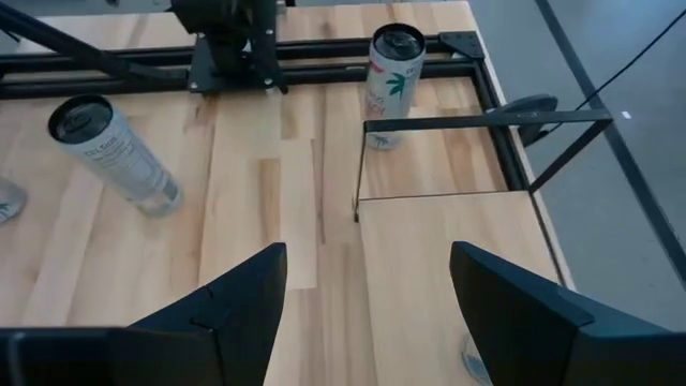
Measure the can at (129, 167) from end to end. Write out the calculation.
Actual size ≈ 15.7 cm
Endpoints: (64, 103), (172, 210)
Size in the image = √((172 − 64)² + (210 − 103)²) = 152 px
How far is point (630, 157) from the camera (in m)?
1.508
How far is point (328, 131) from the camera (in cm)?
49.3
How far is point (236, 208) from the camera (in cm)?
43.7
